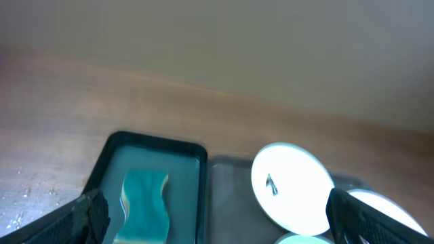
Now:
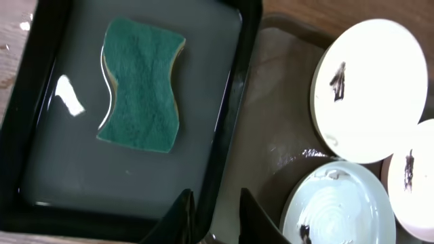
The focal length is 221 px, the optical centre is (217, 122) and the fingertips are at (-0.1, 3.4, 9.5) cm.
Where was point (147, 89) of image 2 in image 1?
[148, 203]
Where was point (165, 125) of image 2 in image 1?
[160, 223]
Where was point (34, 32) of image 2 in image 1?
[94, 169]
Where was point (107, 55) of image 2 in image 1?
[125, 187]
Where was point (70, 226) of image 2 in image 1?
out of view
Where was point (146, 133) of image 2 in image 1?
[148, 229]
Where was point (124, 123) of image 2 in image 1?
[134, 224]
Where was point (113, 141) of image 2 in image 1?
[127, 238]
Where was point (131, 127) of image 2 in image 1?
[138, 226]
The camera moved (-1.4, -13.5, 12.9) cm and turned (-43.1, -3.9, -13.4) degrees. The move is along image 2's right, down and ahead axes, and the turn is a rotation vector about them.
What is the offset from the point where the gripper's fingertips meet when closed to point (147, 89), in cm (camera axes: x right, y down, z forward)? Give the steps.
Same point in image 1: (148, 203)
Lens distortion: small
With the camera's turn undone = (148, 203) rotated by (43.1, 3.9, 13.4) degrees = (165, 12)
Disparity in y = 12 - 89 = -77 px
Pixels from centre = 12 - 122 = -110 px
Depth = (focal length * move down - pixels from centre * move ahead) / disparity = (221 * (-13.5) - (-110) * 12.9) / (-77) = (-2983.5 - (-1419)) / (-77) = -1564.5 / (-77) = 20.3 cm
Right of the camera = (x - centre x) * depth / focal length = (147 - 217) * 20.3 / 221 = -6.4 cm
Down from the camera = (y - centre y) * depth / focal length = (89 - 122) * 20.3 / 221 = -3.0 cm
From the fingertips = (right, down, depth) - fingertips = (-6.4, -3.0, 20.3) - (-0.1, 3.4, 9.5) = (-6.3, -6.4, 10.8) cm
Would the fingertips close on that exact spot? no
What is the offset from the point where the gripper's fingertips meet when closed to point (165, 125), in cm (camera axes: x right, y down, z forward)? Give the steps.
Same point in image 1: (160, 223)
Lens distortion: small
With the camera's turn undone = (160, 223) rotated by (43.1, 3.9, 13.4) degrees = (176, 35)
Disparity in y = 35 - 125 = -90 px
Pixels from centre = 35 - 122 = -87 px
Depth = (focal length * move down - pixels from centre * move ahead) / disparity = (221 * (-13.5) - (-87) * 12.9) / (-90) = (-2983.5 - (-1122.3)) / (-90) = -1861.2 / (-90) = 20.7 cm
Right of the camera = (x - centre x) * depth / focal length = (165 - 217) * 20.7 / 221 = -4.9 cm
Down from the camera = (y - centre y) * depth / focal length = (125 - 122) * 20.7 / 221 = 0.3 cm
From the fingertips = (right, down, depth) - fingertips = (-4.9, 0.3, 20.7) - (-0.1, 3.4, 9.5) = (-4.8, -3.1, 11.2) cm
Would the fingertips close on that exact spot? no
